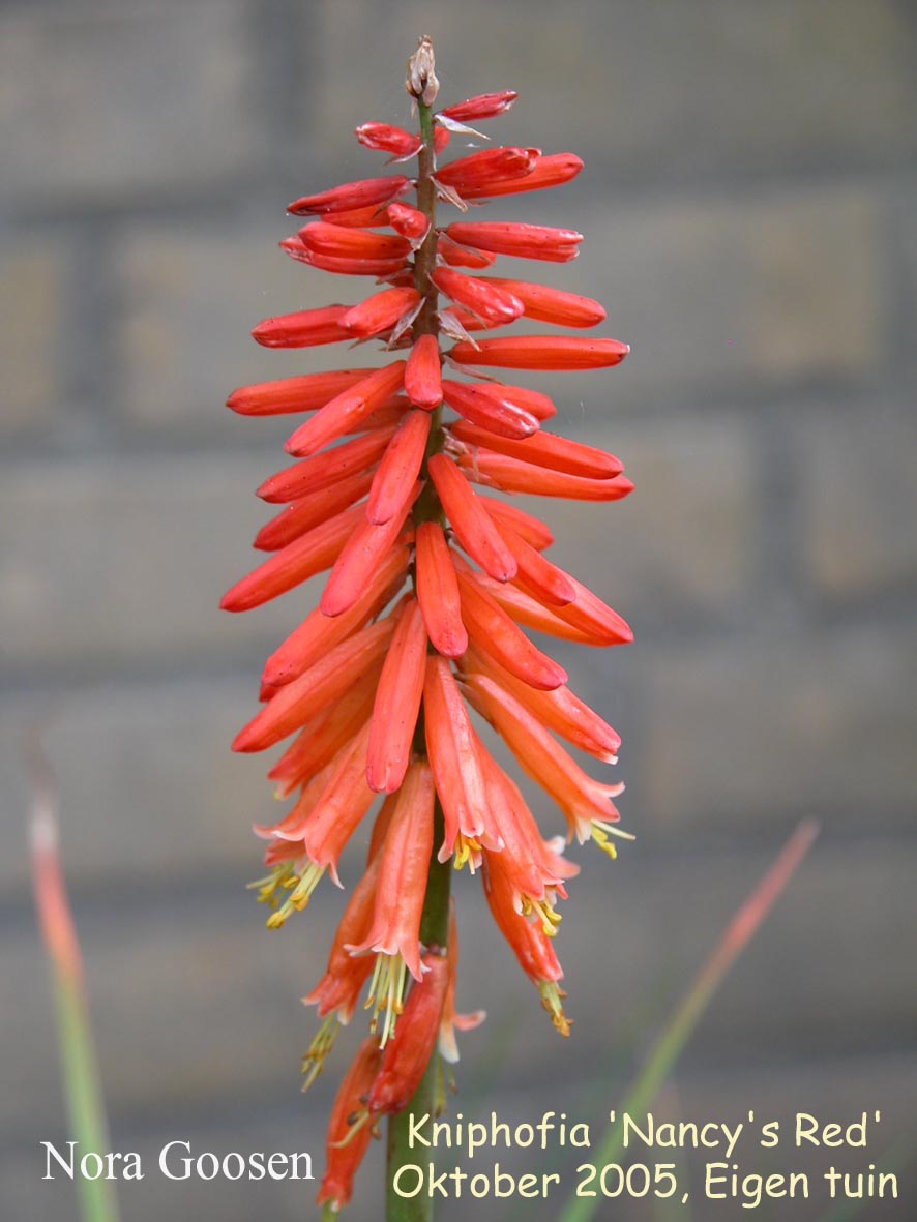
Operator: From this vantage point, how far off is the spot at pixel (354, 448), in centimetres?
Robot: 27.7 centimetres
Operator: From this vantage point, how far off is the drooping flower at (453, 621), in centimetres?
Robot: 26.7 centimetres
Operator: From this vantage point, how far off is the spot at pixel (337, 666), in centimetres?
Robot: 28.4 centimetres
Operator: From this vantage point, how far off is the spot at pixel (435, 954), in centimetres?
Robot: 27.2 centimetres
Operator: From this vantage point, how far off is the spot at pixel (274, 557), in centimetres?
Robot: 27.9 centimetres
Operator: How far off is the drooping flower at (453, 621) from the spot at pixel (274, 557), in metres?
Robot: 0.030 metres
